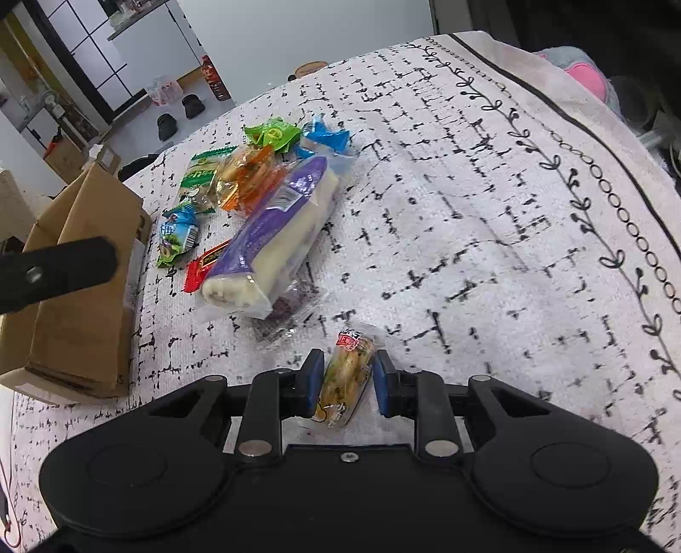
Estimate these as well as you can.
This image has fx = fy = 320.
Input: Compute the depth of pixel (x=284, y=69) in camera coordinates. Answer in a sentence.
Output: Seen from the camera, pixel (x=284, y=69) lies at a depth of 1084 mm.
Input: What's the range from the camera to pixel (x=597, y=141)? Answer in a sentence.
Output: The camera is separated from pixel (x=597, y=141) by 167 mm.
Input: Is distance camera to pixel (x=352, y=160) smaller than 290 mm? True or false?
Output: True
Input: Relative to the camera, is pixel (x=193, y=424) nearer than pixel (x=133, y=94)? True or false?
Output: True
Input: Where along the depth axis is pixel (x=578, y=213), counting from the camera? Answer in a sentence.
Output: Pixel (x=578, y=213) appears at a camera distance of 158 mm.
